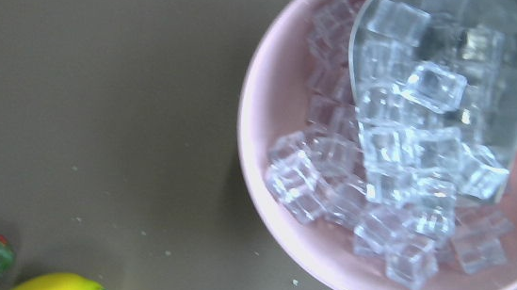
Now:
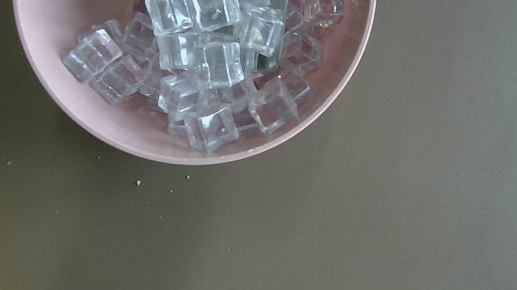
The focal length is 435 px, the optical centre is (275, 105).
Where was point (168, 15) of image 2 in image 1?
[383, 151]
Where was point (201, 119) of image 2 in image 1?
[409, 259]
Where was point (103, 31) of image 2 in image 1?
[303, 153]
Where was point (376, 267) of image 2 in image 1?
out of view
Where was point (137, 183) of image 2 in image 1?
[294, 282]
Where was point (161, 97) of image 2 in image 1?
[361, 226]
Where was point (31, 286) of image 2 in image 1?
out of view
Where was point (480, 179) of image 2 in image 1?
out of view
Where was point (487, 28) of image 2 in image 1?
out of view
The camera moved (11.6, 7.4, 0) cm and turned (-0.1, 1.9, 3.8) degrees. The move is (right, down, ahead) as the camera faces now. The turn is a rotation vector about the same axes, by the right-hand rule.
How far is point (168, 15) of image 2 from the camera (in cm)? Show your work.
Same point in image 1: (383, 151)
Lens distortion: small
With the camera's turn undone = (383, 151) rotated by (0.1, -1.9, -3.8) degrees = (371, 143)
Shift in x = 371 − 168 = 203 px
Pixels from centre = 371 − 275 = 96 px
Depth = (focal length × move right − pixels from centre × move ahead) ÷ shift = (435 × 11.6 − 96 × 0) ÷ 203 = (5046 − 0) ÷ 203 = 5046 ÷ 203 = 24.9 cm
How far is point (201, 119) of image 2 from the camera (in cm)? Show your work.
Same point in image 1: (409, 259)
Lens distortion: small
With the camera's turn undone = (409, 259) rotated by (0.1, -1.9, -3.8) degrees = (403, 248)
Shift in x = 403 − 201 = 202 px
Pixels from centre = 403 − 275 = 128 px
Depth = (focal length × move right − pixels from centre × move ahead) ÷ shift = (435 × 11.6 − 128 × 0) ÷ 202 = (5046 − 0) ÷ 202 = 5046 ÷ 202 = 25.0 cm
